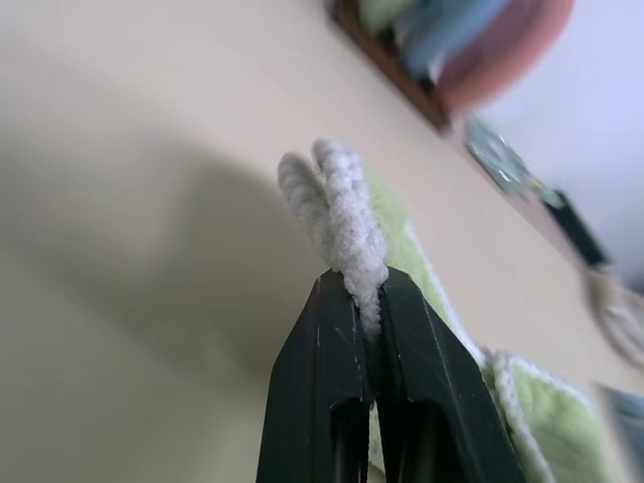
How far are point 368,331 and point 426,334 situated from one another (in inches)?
0.43

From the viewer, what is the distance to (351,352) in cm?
6.4

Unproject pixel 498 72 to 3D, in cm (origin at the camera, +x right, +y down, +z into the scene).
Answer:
(18.5, -17.9, 41.3)

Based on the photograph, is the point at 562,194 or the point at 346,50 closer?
the point at 346,50

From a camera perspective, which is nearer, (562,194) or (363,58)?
(363,58)

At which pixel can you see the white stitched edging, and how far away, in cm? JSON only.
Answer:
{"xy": [336, 216], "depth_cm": 8.6}

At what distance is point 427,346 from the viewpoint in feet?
0.213

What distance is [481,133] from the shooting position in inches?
25.61

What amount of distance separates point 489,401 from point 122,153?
152 millimetres

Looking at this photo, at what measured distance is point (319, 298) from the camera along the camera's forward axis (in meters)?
0.074

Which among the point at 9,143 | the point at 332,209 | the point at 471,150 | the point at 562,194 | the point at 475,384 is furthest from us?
the point at 562,194

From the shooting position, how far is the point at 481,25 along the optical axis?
40.1cm

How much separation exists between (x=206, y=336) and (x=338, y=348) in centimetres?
8.3

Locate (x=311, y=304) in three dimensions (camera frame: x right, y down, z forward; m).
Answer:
(-0.002, 0.011, 0.073)

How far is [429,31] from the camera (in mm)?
432

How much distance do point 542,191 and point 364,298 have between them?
83.1 centimetres

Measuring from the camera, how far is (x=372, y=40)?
45.4cm

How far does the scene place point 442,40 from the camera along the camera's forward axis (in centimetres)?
42.3
